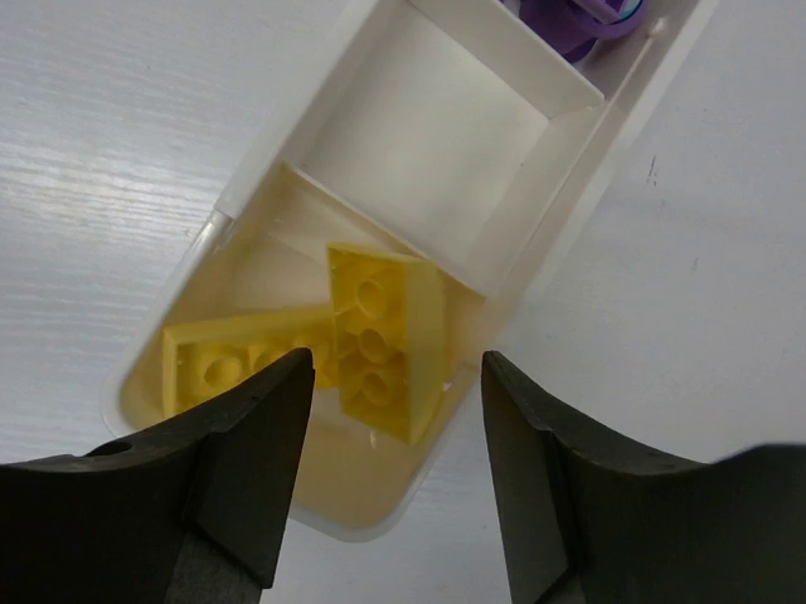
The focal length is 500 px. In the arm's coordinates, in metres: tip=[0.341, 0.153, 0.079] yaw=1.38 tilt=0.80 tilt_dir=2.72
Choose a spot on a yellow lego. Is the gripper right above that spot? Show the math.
Yellow lego: at (387, 295)
Going straight down, the gripper lands at: (394, 361)
Offset right in the picture ≈ -0.003 m
Offset up in the picture ≈ 0.022 m
Picture right, in the arm's axes = (cos(yaw), sin(yaw)) = (cos(1.38), sin(1.38)) = (0.190, 0.982)
Picture up, in the arm's axes = (-sin(yaw), cos(yaw)) = (-0.982, 0.190)
Move = offset right × picture right + offset up × picture up = -0.003 × (0.190, 0.982) + 0.022 × (-0.982, 0.190) = (-0.022, 0.001) m
New position = tip + move = (0.341, 0.153) + (-0.022, 0.001) = (0.319, 0.154) m
Distance to move = √((-0.022)² + 0.001²) = 0.022 m
Lined up (within 0.02 m)? 0.022 ≥ 0.02, so no
